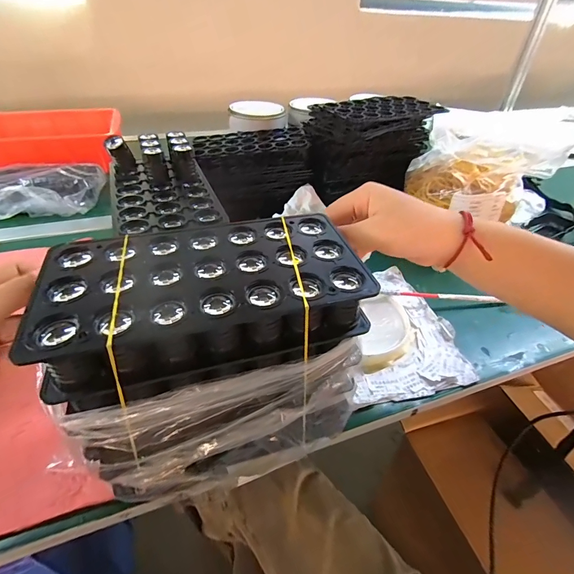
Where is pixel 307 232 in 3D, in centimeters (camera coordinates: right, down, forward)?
(1.6, -4.2, 25.7)

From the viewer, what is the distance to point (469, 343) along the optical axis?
16.36 inches

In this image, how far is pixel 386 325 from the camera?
42.2cm

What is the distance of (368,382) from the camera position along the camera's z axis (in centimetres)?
36.8

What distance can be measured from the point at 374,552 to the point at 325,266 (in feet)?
1.407

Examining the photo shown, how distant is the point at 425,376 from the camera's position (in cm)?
37.3

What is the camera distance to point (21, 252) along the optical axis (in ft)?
1.608

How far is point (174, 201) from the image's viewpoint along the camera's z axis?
345mm

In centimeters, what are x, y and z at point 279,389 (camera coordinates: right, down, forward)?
(-0.5, 6.9, 23.4)

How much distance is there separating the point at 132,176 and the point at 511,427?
87.3 cm

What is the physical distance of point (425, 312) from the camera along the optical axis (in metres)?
0.446

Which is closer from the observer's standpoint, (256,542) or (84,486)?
(84,486)

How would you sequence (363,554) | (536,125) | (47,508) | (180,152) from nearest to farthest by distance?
1. (47,508)
2. (180,152)
3. (363,554)
4. (536,125)

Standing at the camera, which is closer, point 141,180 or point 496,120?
point 141,180

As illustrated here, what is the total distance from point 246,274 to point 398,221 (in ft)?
0.466

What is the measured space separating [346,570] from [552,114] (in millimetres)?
1565

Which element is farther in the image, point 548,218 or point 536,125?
point 536,125

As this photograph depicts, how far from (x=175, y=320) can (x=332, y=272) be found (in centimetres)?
10.0

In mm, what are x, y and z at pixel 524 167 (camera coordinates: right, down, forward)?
(323, -163, 459)

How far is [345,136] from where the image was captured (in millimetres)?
503

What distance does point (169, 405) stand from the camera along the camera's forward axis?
7.86 inches

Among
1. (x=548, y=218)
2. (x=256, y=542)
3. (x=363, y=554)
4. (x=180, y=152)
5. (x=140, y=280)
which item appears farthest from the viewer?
(x=548, y=218)

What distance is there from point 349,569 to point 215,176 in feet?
1.886
